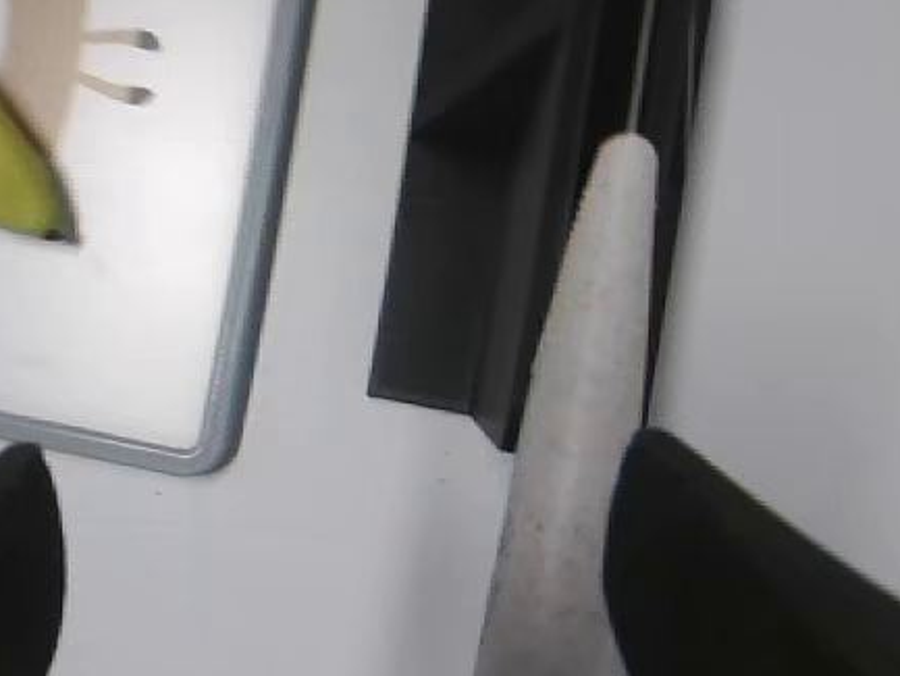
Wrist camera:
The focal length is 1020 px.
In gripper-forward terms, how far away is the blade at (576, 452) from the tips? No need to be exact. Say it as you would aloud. twenty-nine millimetres
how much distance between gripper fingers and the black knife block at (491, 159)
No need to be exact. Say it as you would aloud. one hundred eighty-six millimetres
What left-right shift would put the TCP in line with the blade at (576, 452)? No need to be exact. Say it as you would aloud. right thirty-six millimetres
